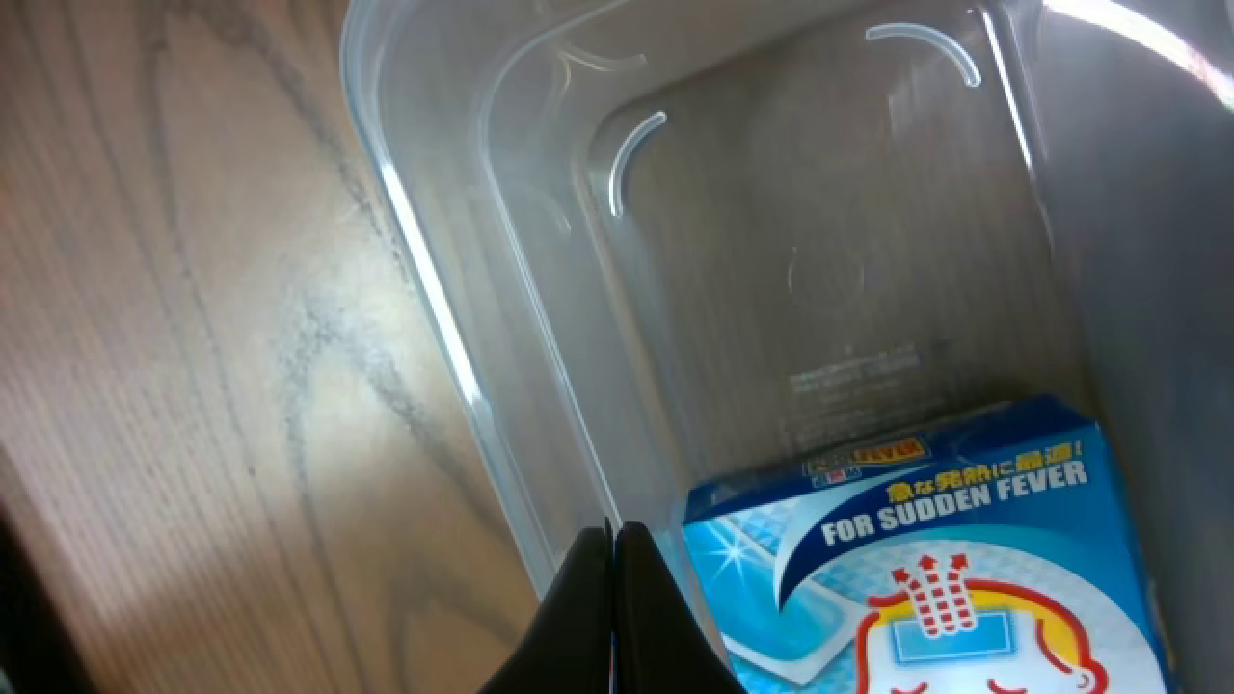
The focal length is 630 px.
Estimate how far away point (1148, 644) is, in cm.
14.9
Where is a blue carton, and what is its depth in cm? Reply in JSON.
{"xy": [918, 560], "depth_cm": 15.3}
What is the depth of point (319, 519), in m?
0.22
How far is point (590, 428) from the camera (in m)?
0.19
